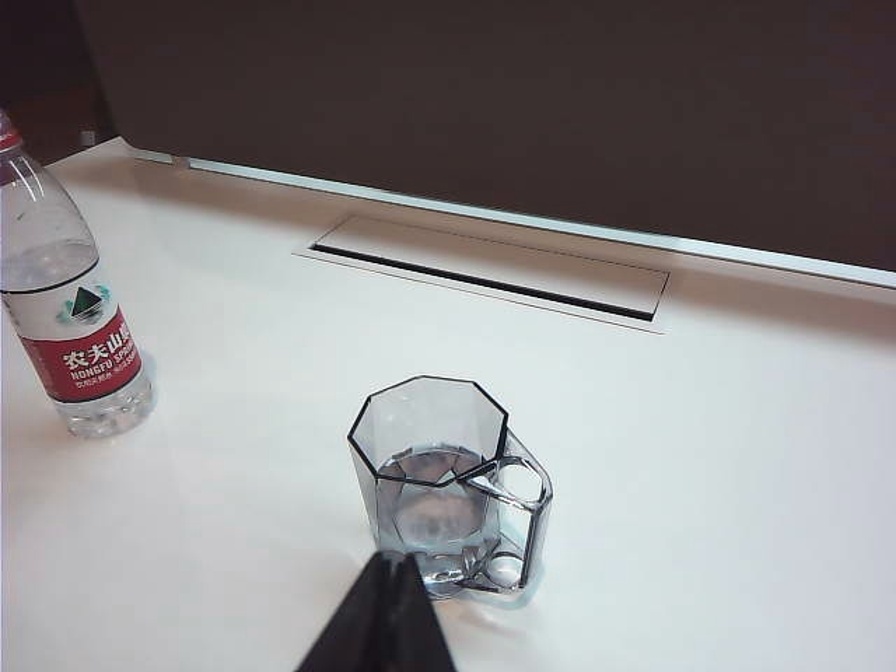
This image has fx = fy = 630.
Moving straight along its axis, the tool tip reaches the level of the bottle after 0.286 m.
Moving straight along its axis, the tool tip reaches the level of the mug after 0.225 m.
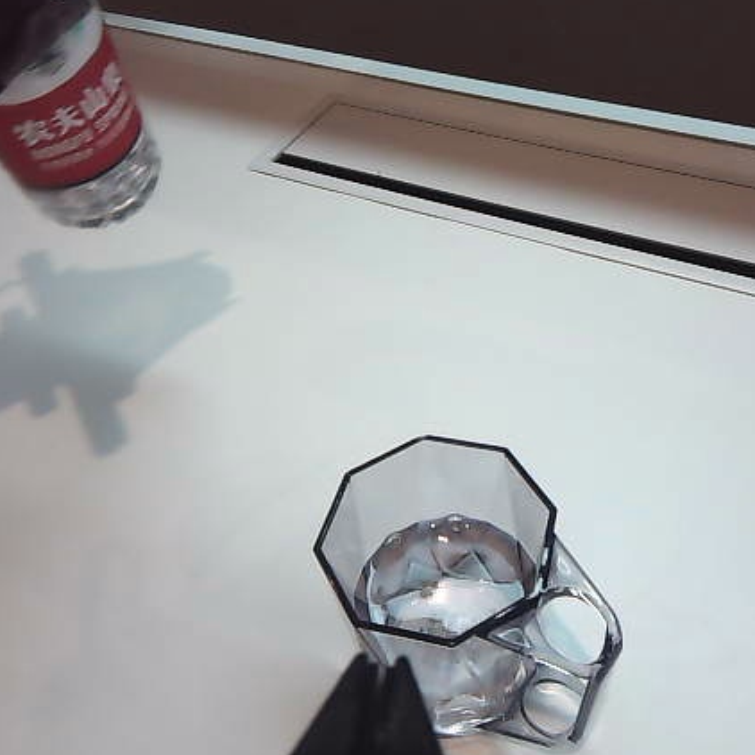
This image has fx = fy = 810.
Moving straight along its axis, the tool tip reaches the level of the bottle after 0.273 m.
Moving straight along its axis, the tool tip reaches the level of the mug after 0.191 m.
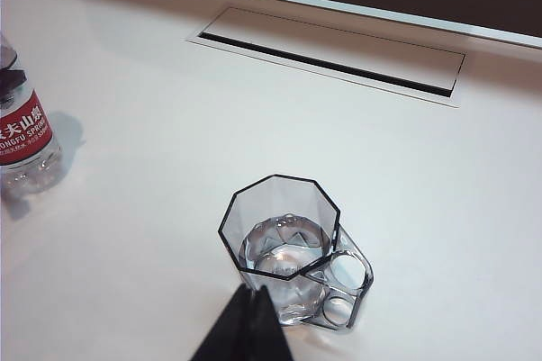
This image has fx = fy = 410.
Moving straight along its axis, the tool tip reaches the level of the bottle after 0.262 m.
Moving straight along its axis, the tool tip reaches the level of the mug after 0.190 m.
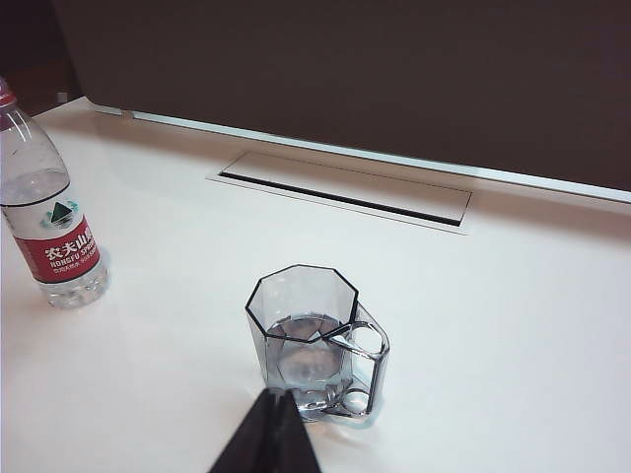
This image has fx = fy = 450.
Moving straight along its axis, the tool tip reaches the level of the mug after 0.225 m.
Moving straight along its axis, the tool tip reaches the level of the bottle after 0.287 m.
